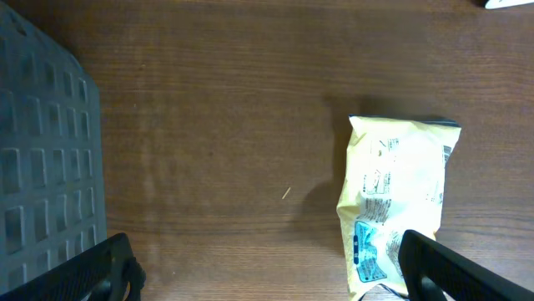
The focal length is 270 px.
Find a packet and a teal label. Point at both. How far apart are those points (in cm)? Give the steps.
Packet: at (399, 150), depth ≈ 29.3 cm
Teal label: at (365, 252), depth ≈ 27.5 cm
Gap across the image ≈ 11.2 cm
Depth gap = 29.3 - 27.5 = 1.8 cm
Straight-line distance = √(gap across the image² + depth gap²) = √(11.2² + 1.8²) = 11.3 cm
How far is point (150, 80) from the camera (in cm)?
31.5
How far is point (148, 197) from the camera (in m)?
0.314
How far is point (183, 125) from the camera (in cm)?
31.6
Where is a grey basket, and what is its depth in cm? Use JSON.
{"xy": [52, 210], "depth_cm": 21.7}
